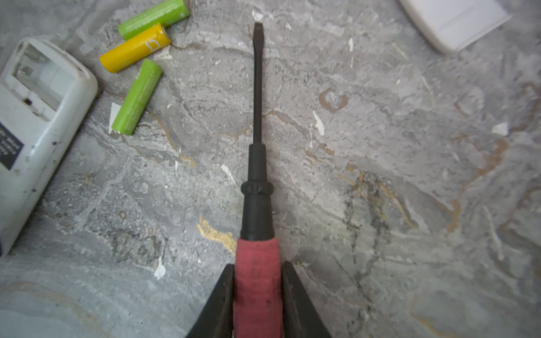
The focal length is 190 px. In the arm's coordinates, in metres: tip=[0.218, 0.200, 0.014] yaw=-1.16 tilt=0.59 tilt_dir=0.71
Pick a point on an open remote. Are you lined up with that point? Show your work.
Open remote: at (38, 117)
Where the gripper would land: (254, 273)
Offset right in the image ≈ -0.124 m
Offset up in the image ≈ 0.078 m
Image right, in the arm's axes = (cos(yaw), sin(yaw)) = (cos(-1.16), sin(-1.16)) = (0.399, -0.917)
Image up, in the arm's axes = (-sin(yaw), cos(yaw)) = (0.917, 0.399)
Move = offset right × image right + offset up × image up = -0.124 × (0.399, -0.917) + 0.078 × (0.917, 0.399) = (0.022, 0.145) m
Target = tip + move = (0.218, 0.200) + (0.022, 0.145) = (0.240, 0.345) m
Length of the move = √(0.022² + 0.145²) = 0.147 m
Lined up (within 0.02 m)? 0.147 ≥ 0.02, so no
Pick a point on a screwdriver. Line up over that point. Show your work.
Screwdriver: at (257, 292)
Where the gripper would land: (254, 273)
Offset right in the image ≈ 0.005 m
Offset up in the image ≈ 0.001 m
Image right, in the arm's axes = (cos(yaw), sin(yaw)) = (cos(-1.16), sin(-1.16)) = (0.399, -0.917)
Image up, in the arm's axes = (-sin(yaw), cos(yaw)) = (0.917, 0.399)
Move = offset right × image right + offset up × image up = 0.005 × (0.399, -0.917) + 0.001 × (0.917, 0.399) = (0.003, -0.004) m
Target = tip + move = (0.218, 0.200) + (0.003, -0.004) = (0.221, 0.196) m
Length of the move = √(0.003² + (-0.004)²) = 0.005 m
Lined up already (within 0.02 m)? 0.005 < 0.02, so yes
